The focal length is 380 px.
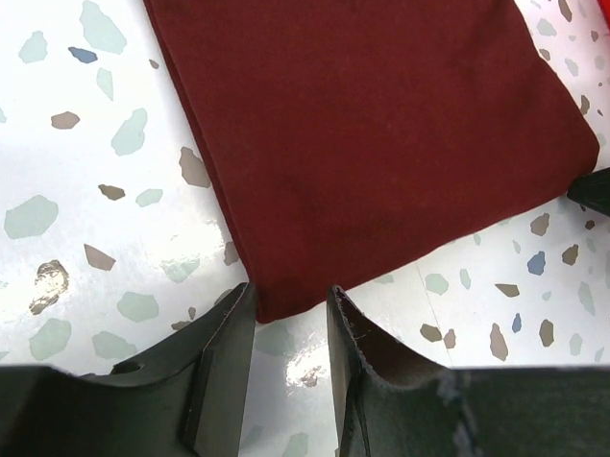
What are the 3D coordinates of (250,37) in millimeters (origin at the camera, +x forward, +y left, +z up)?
(184, 27, 94)

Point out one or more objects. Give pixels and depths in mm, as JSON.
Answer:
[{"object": "maroon cloth", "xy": [382, 122], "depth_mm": 196}]

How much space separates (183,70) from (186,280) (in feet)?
0.315

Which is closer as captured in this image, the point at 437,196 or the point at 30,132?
the point at 30,132

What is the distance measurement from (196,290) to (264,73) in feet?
0.353

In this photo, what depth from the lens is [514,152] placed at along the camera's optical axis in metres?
0.219

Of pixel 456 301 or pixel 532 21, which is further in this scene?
pixel 532 21

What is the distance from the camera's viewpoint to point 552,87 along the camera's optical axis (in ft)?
0.767

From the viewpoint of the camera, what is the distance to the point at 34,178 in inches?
5.86

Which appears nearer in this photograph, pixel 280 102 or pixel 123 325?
pixel 123 325

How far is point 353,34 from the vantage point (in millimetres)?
203

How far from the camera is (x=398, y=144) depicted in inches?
7.75

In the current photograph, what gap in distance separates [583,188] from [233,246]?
212 millimetres

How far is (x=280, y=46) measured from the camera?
188mm

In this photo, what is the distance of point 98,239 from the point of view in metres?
0.153

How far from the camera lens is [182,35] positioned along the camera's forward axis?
6.89 inches

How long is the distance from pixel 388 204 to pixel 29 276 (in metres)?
0.156

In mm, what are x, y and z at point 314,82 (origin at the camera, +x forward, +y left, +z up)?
(189, -5, 74)
